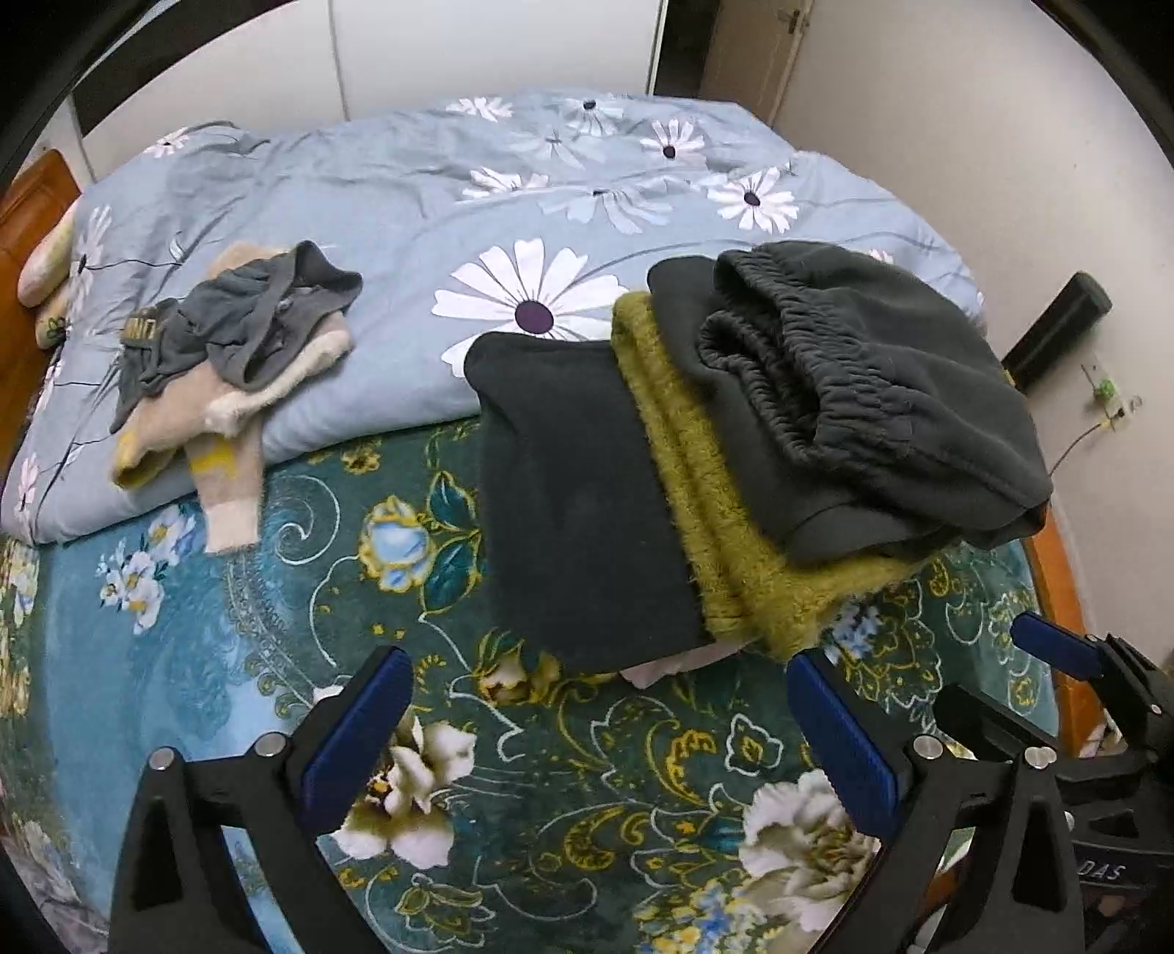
When the teal floral bedspread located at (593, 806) and the light blue daisy quilt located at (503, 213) are compared by camera distance, the farther is the light blue daisy quilt.
From the image, the width of the black garment located at (588, 571) is estimated at 0.09m.
The z-distance from the camera to the black garment located at (588, 571) is 0.22m.
